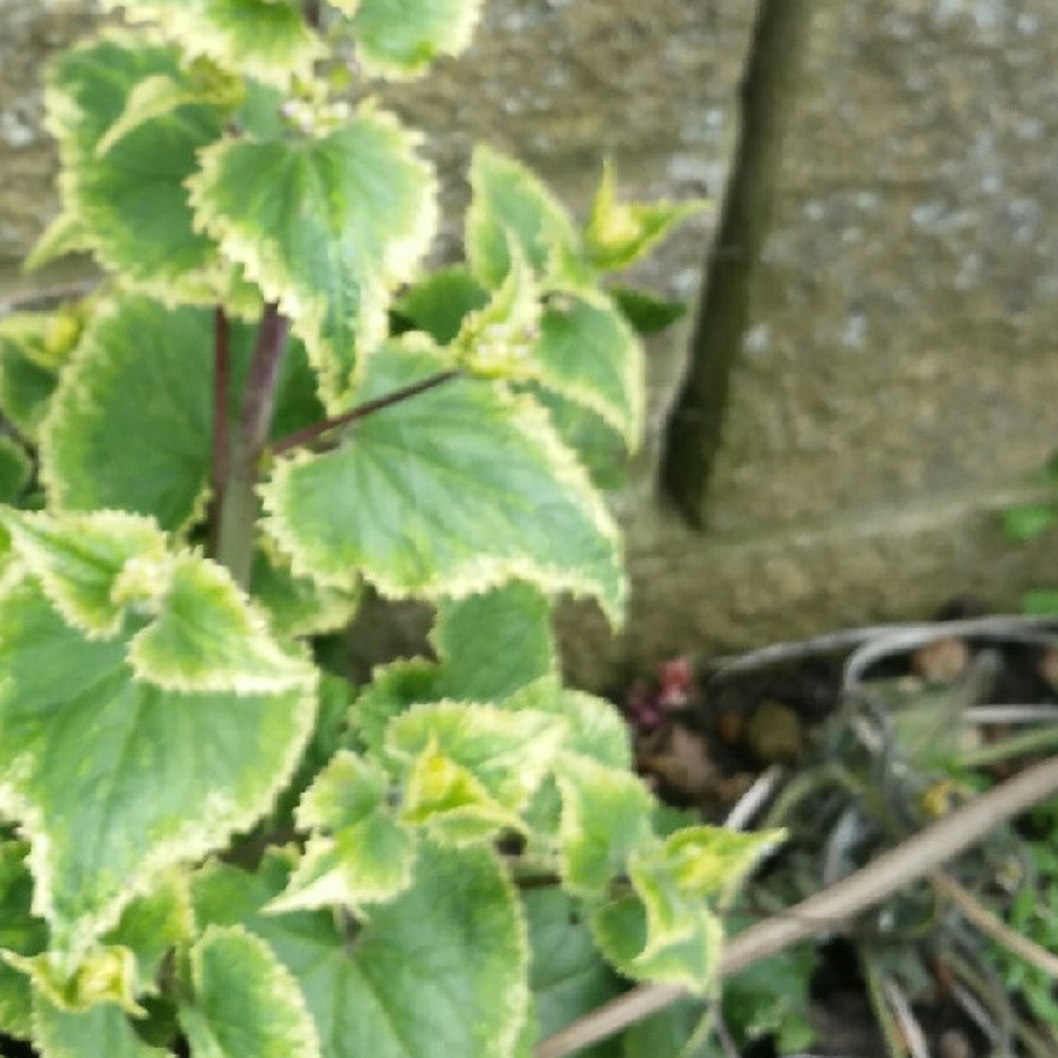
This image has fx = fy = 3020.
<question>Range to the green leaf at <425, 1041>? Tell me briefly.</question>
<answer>Roughly 763 millimetres.</answer>
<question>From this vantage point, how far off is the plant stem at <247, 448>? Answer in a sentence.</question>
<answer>I'd estimate 774 millimetres.</answer>
